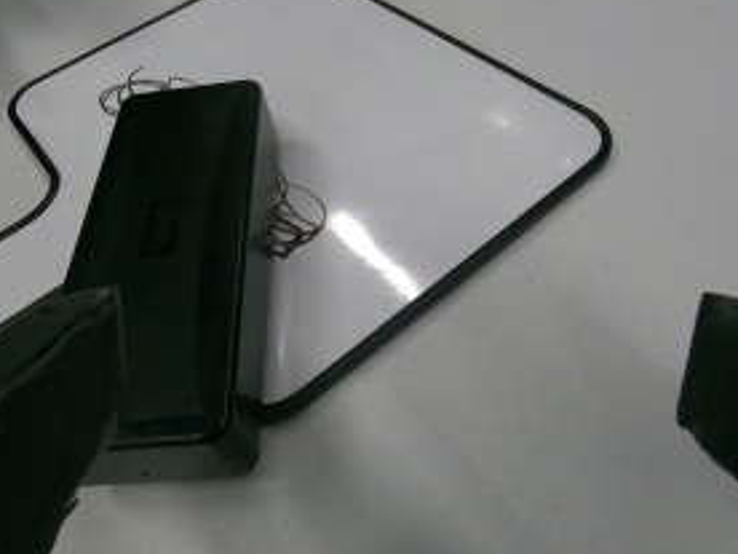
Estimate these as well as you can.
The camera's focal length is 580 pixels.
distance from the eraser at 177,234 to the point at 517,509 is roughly 110 millimeters
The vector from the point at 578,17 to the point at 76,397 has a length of 249 millimeters.
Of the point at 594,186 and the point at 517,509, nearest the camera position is the point at 517,509.
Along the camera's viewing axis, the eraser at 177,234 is 155 millimeters out.
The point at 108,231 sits 157 millimeters from the camera.
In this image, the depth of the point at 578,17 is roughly 246 millimeters.
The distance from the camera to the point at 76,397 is 71 millimeters.
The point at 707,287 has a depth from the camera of 168 millimeters.
